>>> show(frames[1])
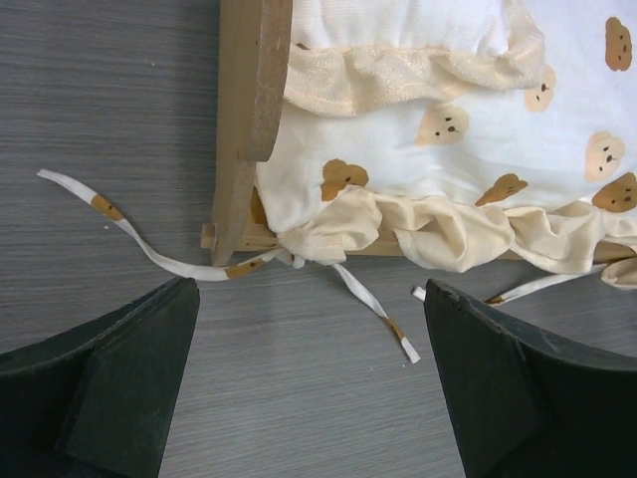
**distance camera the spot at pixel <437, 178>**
27.0 cm.

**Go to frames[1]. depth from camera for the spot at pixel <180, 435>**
30.7 cm.

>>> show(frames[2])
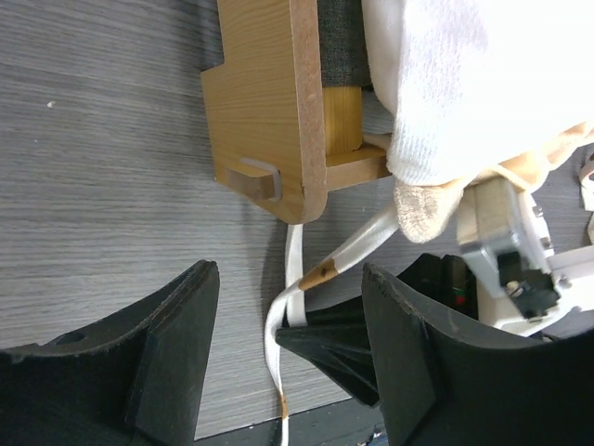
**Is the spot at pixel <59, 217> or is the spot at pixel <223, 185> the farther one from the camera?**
The spot at pixel <223, 185>.

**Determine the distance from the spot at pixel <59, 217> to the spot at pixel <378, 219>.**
15.8 cm.

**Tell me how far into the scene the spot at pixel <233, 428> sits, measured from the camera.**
27.2 cm.

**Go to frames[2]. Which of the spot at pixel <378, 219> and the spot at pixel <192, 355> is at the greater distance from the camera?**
The spot at pixel <378, 219>.

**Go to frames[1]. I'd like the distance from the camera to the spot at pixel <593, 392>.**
6.0 cm.

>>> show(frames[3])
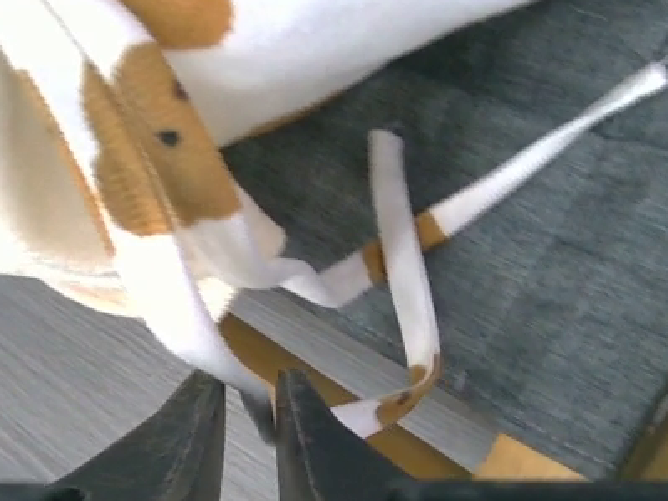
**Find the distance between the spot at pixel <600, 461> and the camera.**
18.7 cm.

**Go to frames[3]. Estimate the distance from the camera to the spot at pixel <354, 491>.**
7.6 cm.

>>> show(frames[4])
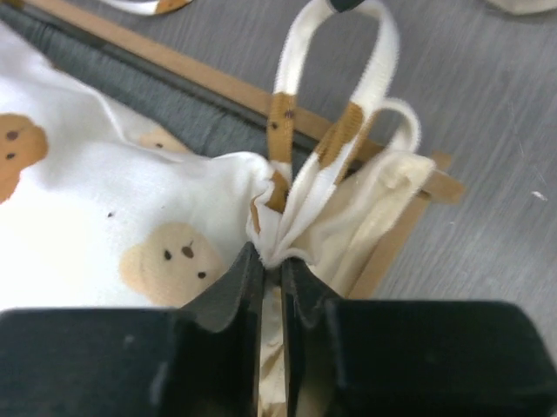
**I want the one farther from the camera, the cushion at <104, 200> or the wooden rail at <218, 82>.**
The wooden rail.

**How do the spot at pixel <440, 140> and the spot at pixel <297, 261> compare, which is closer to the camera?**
The spot at pixel <297, 261>.

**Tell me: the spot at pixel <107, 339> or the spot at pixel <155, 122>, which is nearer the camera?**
The spot at pixel <107, 339>.

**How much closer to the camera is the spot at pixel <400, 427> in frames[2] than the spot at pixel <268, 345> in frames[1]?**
24.5 cm.

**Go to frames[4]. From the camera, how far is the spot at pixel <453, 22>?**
22.9 cm.

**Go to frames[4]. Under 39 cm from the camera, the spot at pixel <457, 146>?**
Yes.

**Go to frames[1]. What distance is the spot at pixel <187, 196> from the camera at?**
34.7 cm.

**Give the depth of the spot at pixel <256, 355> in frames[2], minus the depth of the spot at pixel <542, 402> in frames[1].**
19.1 cm.

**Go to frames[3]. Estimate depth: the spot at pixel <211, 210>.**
11.4 cm.

